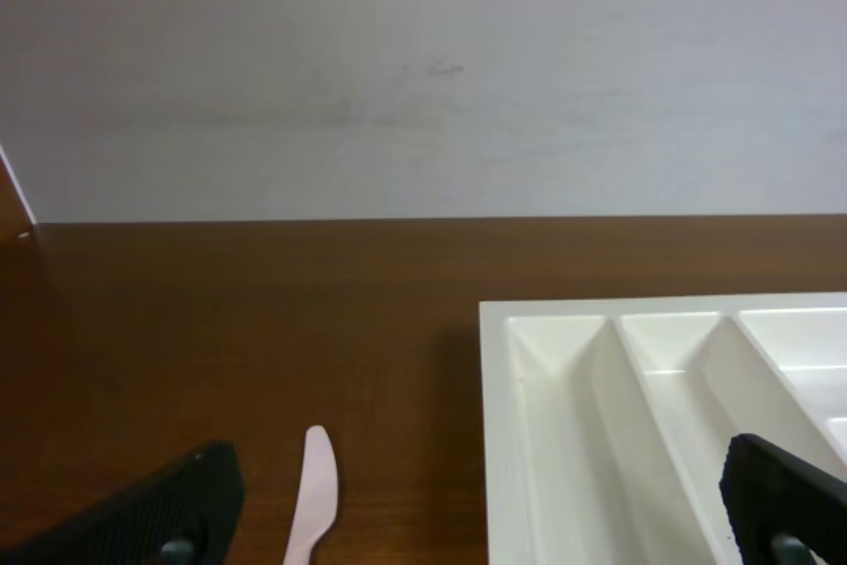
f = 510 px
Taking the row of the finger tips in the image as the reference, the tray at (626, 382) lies above it.
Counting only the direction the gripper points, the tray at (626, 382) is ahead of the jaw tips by 18.6 centimeters.
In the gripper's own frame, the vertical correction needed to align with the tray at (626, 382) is 12.1 centimeters down.
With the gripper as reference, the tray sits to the right.
